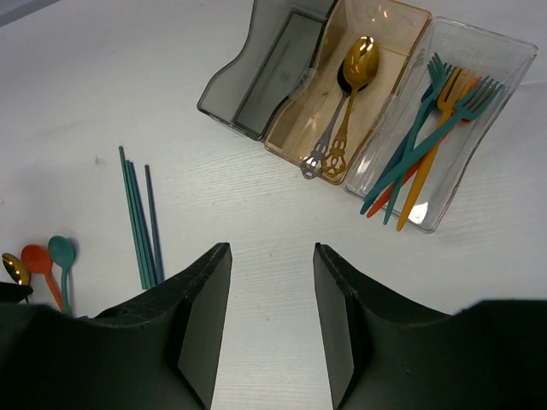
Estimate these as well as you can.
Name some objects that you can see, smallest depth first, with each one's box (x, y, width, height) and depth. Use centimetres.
1. clear plastic bin: [344, 17, 194, 215], 26.8 cm
2. silver spoon: [300, 62, 52, 117], 28.8 cm
3. teal fork: [364, 77, 140, 125], 30.2 cm
4. amber plastic bin: [265, 0, 166, 184], 30.5 cm
5. teal fork: [383, 53, 65, 172], 30.9 cm
6. gold spoon: [323, 37, 56, 141], 32.2 cm
7. green chopstick: [128, 161, 29, 128], 40.8 cm
8. green chopstick: [125, 161, 26, 129], 41.4 cm
9. green chopstick: [119, 146, 30, 144], 42.9 cm
10. teal spoon: [48, 236, 28, 78], 44.3 cm
11. orange spoon: [21, 244, 42, 67], 46.2 cm

